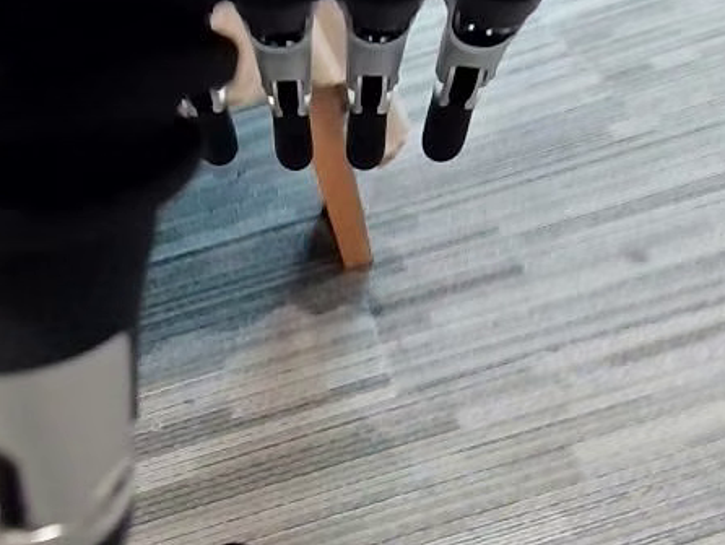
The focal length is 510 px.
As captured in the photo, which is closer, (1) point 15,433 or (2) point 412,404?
(1) point 15,433

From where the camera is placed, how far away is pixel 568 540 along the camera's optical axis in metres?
0.542

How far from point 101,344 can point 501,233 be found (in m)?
0.720

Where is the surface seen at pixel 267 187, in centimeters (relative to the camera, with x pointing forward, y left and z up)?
(83.3, 15.7, 14.0)

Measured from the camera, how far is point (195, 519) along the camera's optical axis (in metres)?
0.586

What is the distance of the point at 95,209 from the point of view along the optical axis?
0.185 feet

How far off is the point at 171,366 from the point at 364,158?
23.23 inches

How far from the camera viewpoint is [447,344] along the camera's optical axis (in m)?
0.667

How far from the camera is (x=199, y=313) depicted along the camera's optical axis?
728 millimetres

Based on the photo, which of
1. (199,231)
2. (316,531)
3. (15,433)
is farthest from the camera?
(199,231)

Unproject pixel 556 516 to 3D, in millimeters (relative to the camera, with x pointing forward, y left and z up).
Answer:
(554, -208, -262)

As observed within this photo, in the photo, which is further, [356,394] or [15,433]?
[356,394]

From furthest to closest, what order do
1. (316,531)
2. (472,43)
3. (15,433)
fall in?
(316,531), (472,43), (15,433)

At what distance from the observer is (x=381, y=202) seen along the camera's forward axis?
79.4 centimetres

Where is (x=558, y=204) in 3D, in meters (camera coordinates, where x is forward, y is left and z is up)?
(0.761, -0.292, 0.102)

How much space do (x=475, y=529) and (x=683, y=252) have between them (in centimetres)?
46.4

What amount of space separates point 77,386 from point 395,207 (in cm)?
73.1

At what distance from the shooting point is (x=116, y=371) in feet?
0.249

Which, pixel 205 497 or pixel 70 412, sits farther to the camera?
pixel 205 497

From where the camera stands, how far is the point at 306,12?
0.126 m

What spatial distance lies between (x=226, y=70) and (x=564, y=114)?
2.911ft

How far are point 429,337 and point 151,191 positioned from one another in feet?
2.071

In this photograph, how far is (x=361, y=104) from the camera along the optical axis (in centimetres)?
16.5
